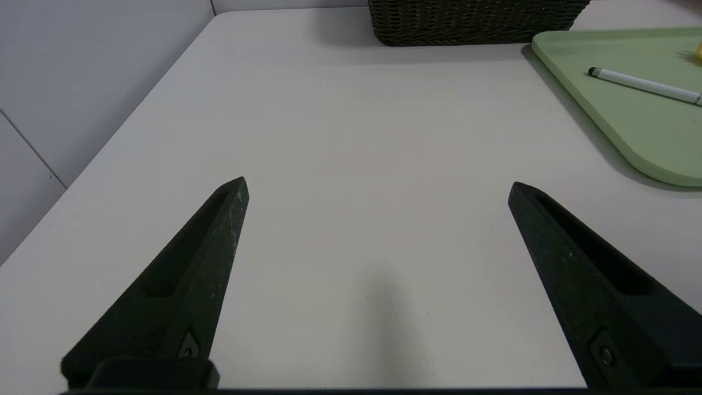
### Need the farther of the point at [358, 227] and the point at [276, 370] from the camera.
the point at [358, 227]

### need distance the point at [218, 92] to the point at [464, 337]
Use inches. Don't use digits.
thirteen inches

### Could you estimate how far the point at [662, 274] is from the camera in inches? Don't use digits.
eight inches

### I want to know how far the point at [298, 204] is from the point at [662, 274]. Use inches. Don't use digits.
nine inches

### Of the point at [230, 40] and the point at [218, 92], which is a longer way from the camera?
the point at [230, 40]

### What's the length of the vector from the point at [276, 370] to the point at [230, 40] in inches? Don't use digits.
eighteen inches

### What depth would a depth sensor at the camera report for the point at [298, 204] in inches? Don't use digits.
ten inches

